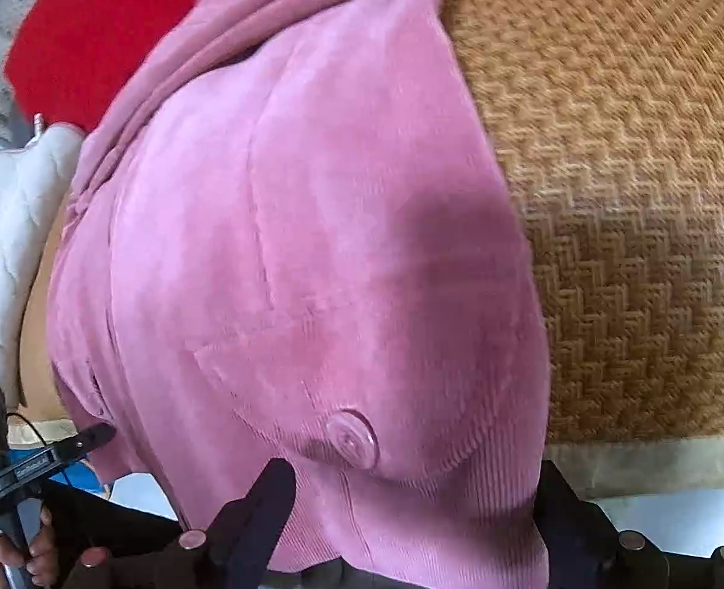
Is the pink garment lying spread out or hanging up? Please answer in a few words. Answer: Lying spread out
Pick the farther one: the spot at pixel (211,246) or the spot at pixel (659,89). Answer: The spot at pixel (211,246)
Depth reading at the spot at pixel (439,455)? Answer: 8.4 cm
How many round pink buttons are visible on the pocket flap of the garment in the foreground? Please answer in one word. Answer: One
Checking: how far is the shirt at (308,266) from my camera right now? Answer: 10.2 cm
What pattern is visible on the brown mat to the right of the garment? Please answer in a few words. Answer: A woven zigzag pattern
